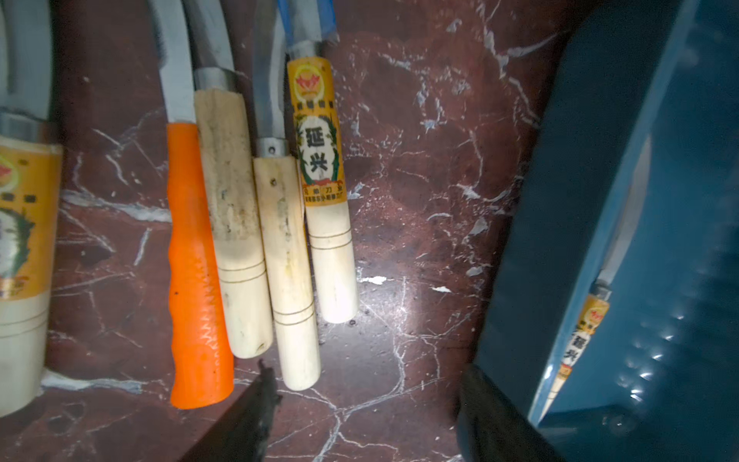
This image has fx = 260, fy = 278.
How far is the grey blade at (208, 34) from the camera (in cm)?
11.1
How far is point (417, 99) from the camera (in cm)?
15.1
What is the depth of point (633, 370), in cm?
25.8
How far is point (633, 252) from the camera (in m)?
0.217
